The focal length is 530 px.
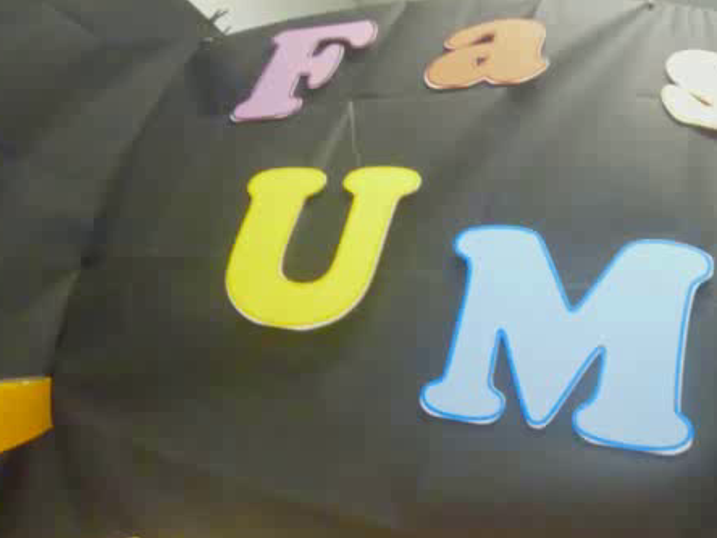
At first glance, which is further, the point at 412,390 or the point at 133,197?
the point at 133,197

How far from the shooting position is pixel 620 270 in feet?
2.015

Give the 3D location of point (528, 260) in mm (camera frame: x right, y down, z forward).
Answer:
(227, -16, 674)

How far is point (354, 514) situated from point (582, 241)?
52.0 cm

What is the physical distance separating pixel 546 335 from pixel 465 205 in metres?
0.257

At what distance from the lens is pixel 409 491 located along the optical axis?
23.57 inches

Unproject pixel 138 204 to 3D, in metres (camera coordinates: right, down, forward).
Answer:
(-0.491, -0.187, 1.064)

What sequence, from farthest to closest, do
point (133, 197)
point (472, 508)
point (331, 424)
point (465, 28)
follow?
point (133, 197), point (465, 28), point (331, 424), point (472, 508)

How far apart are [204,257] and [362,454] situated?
0.486m

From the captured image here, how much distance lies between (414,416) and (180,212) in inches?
25.78

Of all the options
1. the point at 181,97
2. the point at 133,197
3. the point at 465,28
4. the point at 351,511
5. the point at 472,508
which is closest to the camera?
the point at 472,508

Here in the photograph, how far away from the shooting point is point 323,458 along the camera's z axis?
0.662 m

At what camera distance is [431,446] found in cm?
61.5

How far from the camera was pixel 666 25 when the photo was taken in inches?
32.07

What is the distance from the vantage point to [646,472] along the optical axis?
49.1 centimetres

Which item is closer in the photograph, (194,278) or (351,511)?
(351,511)

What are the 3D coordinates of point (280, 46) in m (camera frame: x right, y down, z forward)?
(-0.237, -0.633, 1.171)

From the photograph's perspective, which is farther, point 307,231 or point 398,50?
point 398,50

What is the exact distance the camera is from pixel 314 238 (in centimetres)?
82.8

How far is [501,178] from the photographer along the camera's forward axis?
75.6cm

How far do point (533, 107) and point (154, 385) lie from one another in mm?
813

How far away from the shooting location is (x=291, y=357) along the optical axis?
0.746 metres

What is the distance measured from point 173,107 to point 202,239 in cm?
54.8
